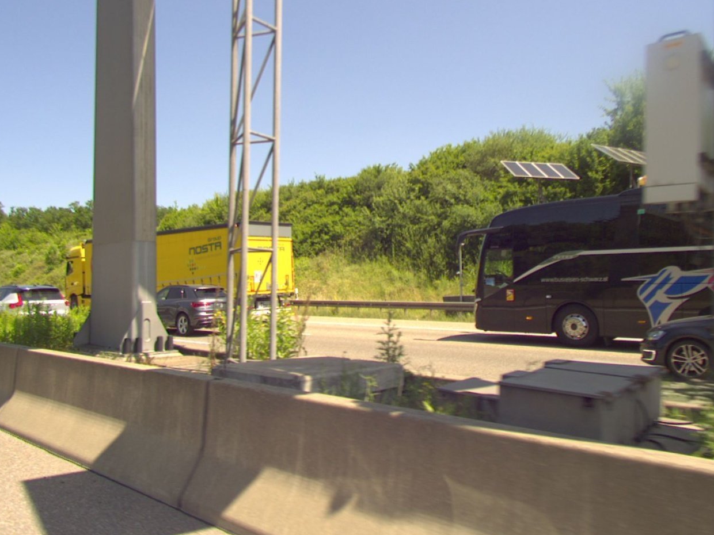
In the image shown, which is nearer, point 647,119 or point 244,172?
point 647,119

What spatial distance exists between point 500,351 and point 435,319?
10211mm

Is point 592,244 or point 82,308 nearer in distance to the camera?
point 82,308

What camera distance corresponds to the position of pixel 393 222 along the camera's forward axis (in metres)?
34.4

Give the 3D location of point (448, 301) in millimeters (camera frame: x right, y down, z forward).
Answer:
(4199, 1551, 26488)

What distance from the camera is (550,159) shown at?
2935 cm

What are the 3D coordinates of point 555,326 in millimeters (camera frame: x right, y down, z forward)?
(4783, 1387, 13943)

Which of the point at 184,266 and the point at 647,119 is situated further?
the point at 184,266

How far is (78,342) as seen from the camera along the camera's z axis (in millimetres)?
7644

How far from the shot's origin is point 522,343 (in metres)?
14.8

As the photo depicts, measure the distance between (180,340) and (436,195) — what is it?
19.7 meters

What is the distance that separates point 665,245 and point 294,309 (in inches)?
376

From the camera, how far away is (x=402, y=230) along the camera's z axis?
33.3 metres

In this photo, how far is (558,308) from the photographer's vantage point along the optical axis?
13.9 meters

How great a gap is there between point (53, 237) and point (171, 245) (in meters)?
58.1

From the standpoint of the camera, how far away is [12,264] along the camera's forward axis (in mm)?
71566

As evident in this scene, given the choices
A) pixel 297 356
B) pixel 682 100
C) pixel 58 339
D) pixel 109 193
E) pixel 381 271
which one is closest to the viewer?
pixel 682 100

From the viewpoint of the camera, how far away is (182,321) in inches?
693

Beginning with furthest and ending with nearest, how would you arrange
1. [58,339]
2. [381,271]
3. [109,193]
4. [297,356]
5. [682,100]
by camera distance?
[381,271] > [297,356] > [58,339] > [109,193] > [682,100]

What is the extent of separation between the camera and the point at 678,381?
29.4 feet

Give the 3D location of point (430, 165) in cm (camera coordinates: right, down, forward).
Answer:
(454, -609, 3579)

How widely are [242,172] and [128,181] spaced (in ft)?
6.88

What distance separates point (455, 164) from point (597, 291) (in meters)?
23.2
